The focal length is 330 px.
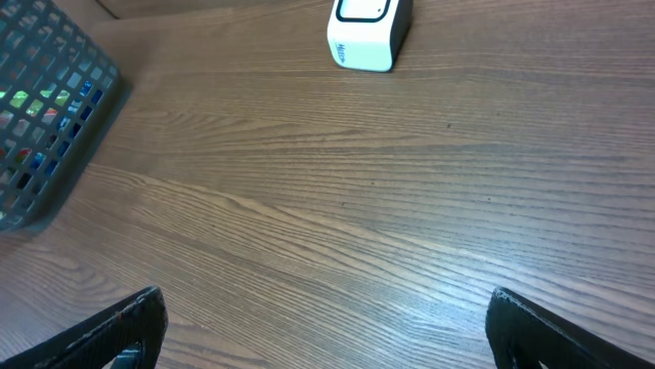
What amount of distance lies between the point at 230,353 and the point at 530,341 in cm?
35.9

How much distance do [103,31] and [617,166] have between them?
1081 mm

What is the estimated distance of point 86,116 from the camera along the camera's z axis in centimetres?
59.6

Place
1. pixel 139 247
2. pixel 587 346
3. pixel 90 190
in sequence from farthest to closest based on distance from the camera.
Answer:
pixel 90 190 > pixel 139 247 > pixel 587 346

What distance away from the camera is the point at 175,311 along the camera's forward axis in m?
0.41

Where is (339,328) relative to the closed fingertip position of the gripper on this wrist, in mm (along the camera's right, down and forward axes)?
(15, 111, 238)

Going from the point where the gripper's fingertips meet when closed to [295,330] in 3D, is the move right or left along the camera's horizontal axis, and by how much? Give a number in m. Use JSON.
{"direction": "left", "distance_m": 0.030}

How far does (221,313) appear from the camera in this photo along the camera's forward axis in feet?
1.27

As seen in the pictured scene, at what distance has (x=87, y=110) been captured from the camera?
0.59m

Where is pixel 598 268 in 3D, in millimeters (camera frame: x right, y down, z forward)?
(230, 71, 276)

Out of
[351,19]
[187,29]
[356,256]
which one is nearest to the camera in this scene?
[356,256]

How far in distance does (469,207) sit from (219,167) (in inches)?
13.46

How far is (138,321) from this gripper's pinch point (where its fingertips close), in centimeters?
4.8

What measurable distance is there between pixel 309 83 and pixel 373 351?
1.190ft

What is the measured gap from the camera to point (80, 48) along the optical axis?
0.56 meters

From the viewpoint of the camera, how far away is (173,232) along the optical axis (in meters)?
0.47

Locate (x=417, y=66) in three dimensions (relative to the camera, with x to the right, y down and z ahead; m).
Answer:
(0.121, -0.153, 0.434)

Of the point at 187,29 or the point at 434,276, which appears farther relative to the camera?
the point at 187,29

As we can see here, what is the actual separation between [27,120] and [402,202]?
0.58 meters

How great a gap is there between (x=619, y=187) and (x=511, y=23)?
23.4 centimetres

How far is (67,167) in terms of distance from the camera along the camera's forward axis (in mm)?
586

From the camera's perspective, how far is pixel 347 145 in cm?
42.2

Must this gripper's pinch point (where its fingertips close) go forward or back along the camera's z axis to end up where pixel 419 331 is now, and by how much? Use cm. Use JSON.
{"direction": "forward", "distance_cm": 21.1}

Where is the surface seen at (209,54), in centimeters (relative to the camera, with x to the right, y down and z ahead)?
(-21.8, -24.3, 62.7)

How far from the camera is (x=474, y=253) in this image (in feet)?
1.04

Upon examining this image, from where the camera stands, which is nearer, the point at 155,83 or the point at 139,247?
the point at 139,247
